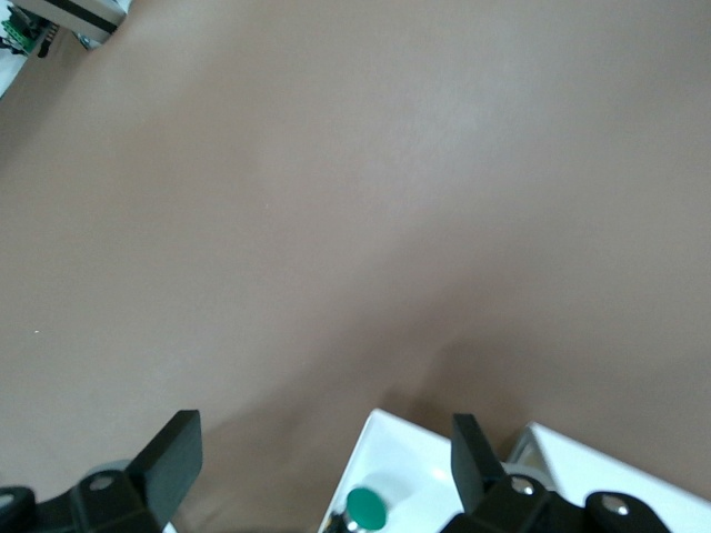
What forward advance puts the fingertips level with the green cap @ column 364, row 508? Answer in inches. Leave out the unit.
7.1
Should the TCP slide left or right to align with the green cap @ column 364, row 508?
right
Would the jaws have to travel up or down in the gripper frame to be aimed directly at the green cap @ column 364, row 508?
down
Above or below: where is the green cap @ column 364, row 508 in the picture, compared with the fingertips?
below
